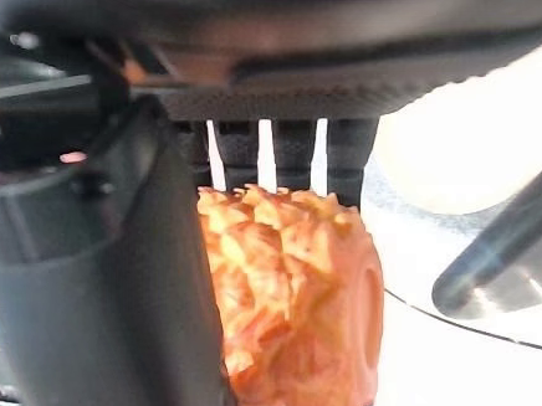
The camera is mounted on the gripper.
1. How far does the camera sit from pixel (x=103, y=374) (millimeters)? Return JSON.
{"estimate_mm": 54}
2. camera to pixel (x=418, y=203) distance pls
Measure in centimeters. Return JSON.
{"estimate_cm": 32.8}
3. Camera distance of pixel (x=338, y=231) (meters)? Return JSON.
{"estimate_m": 0.105}
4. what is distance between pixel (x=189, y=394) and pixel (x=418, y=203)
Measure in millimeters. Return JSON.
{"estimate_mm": 302}
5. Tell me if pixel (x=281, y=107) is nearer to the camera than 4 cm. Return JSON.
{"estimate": false}
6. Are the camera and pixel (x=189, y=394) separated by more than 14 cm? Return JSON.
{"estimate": false}
